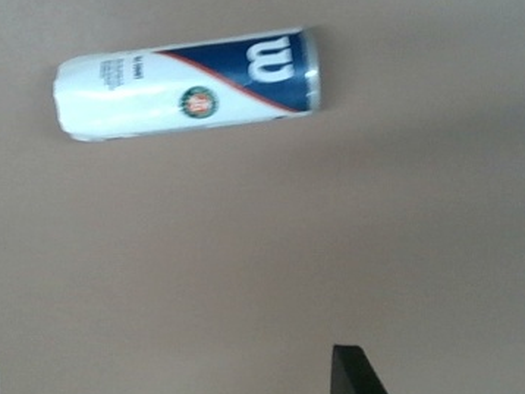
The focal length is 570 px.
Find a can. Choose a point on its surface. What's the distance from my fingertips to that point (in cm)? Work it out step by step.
Where the fingertips would meet: pixel (163, 376), depth: about 16.4 cm
Can: pixel (251, 78), depth: about 44.6 cm
Forward = object depth - fingertip depth = 44.6 - 16.4 = 28.2 cm
Right of the fingertips: about 5.1 cm
Down from the fingertips: about -12.8 cm
Distance = sqrt(forward^2 + right^2 + down^2) = sqrt(28.2^2 + 5.1^2 + (-12.8)^2) = 31.4 cm
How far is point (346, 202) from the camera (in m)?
0.539
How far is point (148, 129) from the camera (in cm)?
47.3
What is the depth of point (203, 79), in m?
0.449
